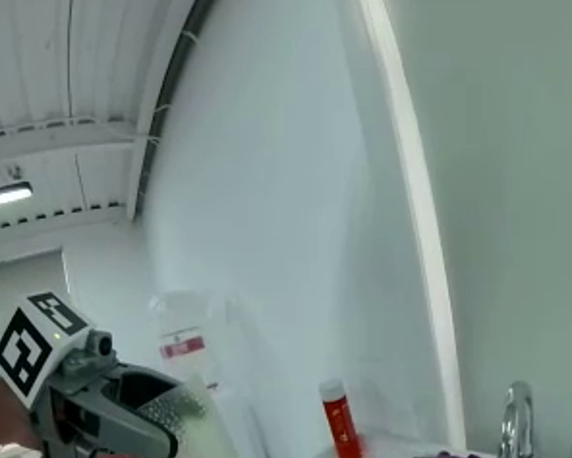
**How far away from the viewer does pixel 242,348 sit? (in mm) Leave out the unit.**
1313

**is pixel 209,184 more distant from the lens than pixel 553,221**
yes

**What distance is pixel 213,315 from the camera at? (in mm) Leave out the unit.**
1402

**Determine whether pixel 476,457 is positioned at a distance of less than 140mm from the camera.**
no

